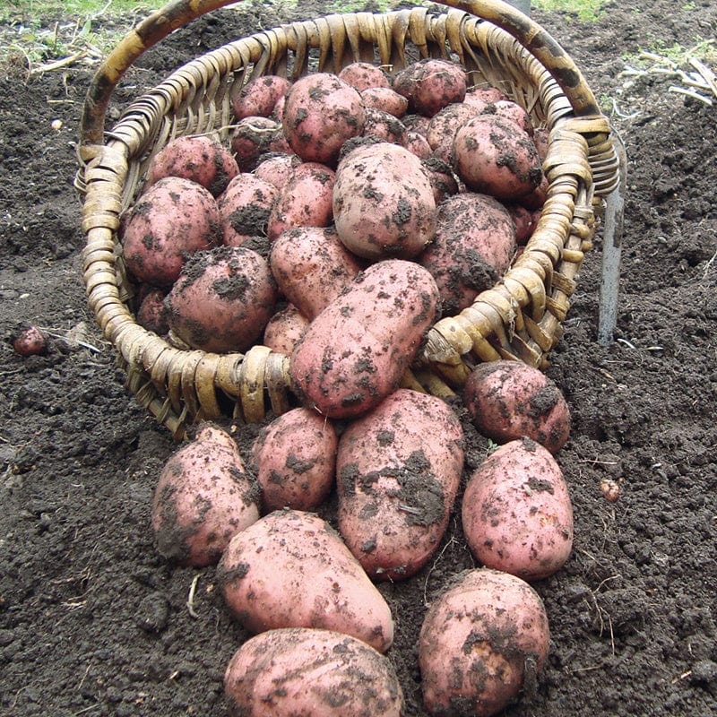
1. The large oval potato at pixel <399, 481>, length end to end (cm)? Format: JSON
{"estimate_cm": 12.0}
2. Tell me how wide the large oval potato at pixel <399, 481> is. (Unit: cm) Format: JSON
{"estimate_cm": 7.6}
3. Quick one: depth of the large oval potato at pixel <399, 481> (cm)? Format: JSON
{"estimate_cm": 69.6}
